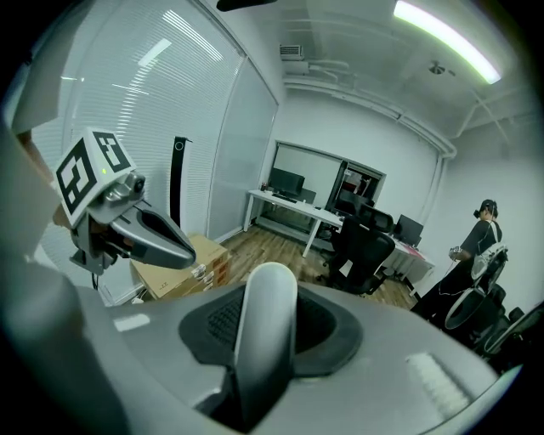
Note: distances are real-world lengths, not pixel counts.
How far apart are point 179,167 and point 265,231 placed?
2182mm

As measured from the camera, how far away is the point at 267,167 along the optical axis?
2535 mm

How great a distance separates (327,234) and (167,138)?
121.60 inches

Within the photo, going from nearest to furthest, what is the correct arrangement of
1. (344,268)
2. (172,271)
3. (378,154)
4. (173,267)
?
(173,267) → (172,271) → (344,268) → (378,154)

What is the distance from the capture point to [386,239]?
75.6 centimetres

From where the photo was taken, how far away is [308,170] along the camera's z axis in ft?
7.985

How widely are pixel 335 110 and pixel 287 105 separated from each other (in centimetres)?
92.6

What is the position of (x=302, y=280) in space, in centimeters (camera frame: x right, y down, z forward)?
(40.7, 79.8, 154.9)

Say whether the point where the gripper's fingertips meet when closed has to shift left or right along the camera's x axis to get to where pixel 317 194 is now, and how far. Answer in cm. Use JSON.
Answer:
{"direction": "right", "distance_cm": 95.7}

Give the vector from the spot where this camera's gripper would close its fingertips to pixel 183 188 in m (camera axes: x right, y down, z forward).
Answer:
(-0.491, -0.229, 0.538)

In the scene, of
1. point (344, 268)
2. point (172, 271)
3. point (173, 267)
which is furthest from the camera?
point (344, 268)

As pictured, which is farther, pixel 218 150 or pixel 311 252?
pixel 311 252

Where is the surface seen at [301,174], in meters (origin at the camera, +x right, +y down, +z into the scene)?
(0.623, -0.905, 2.508)

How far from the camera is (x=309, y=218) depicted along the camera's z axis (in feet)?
10.036

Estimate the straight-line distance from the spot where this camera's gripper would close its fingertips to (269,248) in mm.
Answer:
2033

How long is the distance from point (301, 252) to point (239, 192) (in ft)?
4.796

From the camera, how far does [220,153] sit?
1254 millimetres

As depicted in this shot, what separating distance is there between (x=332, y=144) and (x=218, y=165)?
2039 millimetres

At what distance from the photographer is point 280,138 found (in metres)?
2.313

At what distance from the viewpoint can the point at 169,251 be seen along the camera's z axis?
0.382ft

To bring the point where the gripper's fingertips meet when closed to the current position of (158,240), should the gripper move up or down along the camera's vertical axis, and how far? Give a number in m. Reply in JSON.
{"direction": "up", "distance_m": 0.030}

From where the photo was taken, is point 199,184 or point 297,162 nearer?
point 199,184

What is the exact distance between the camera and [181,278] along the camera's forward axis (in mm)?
742

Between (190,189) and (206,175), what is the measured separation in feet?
0.760

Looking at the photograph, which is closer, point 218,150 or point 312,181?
point 218,150

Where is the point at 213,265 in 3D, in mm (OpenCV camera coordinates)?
(-490, 401, 1026)

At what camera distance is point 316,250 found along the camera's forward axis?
2419mm
